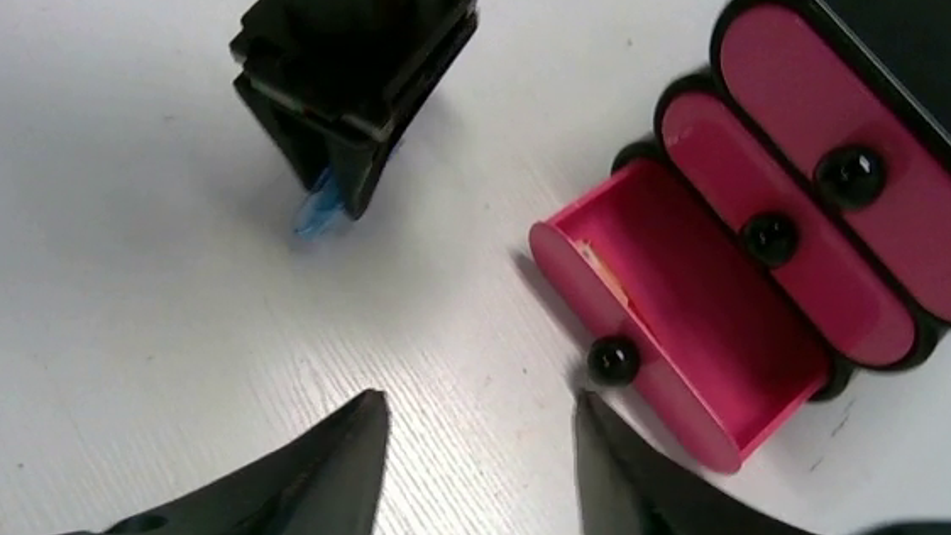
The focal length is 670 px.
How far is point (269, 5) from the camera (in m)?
0.29
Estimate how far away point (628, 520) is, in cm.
8.4
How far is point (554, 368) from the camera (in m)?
0.39
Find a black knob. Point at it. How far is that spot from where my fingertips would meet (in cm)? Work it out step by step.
Where the fingertips would meet: at (479, 407), depth ≈ 14.9 cm
Black knob: at (852, 175), depth ≈ 28.6 cm
Forward = object depth − fingertip depth = 28.6 − 14.9 = 13.7 cm
Right of the fingertips ≈ 15.6 cm
Down from the fingertips ≈ -8.5 cm
Distance = √(forward² + right² + down²) = √(13.7² + 15.6² + (-8.5)²) = 22.4 cm
